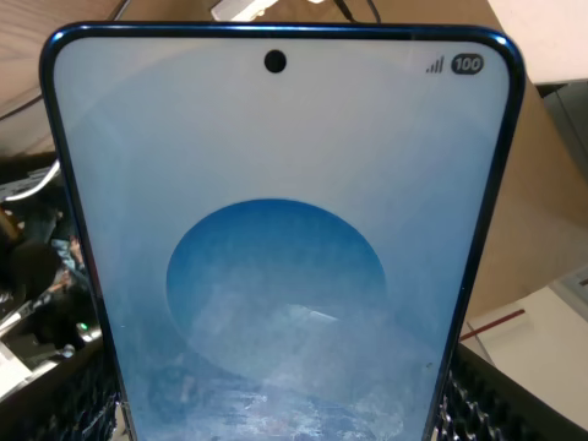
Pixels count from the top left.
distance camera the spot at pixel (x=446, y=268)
The camera is 3.0 inches from the spot at pixel (x=446, y=268).
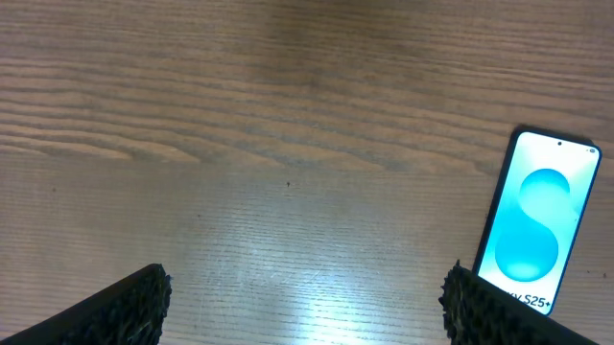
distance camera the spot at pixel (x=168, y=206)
The camera is 10.8 inches from the spot at pixel (x=168, y=206).
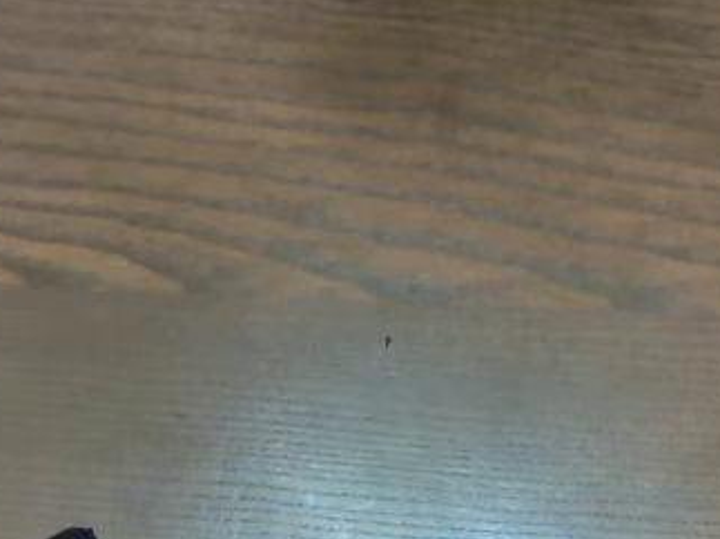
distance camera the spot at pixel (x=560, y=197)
The camera is 10.4 inches from the spot at pixel (x=560, y=197).
